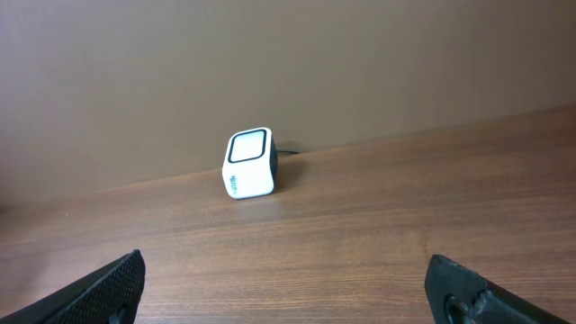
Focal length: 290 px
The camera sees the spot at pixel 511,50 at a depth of 49.6 centimeters.
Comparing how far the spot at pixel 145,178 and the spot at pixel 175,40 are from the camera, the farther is the spot at pixel 145,178.
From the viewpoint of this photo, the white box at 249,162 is 50.8 centimeters away.
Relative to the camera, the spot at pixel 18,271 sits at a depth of 51.0 centimeters.
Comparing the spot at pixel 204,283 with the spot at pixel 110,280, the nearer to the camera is the spot at pixel 110,280.
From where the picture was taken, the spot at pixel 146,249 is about 46.5 centimeters away.
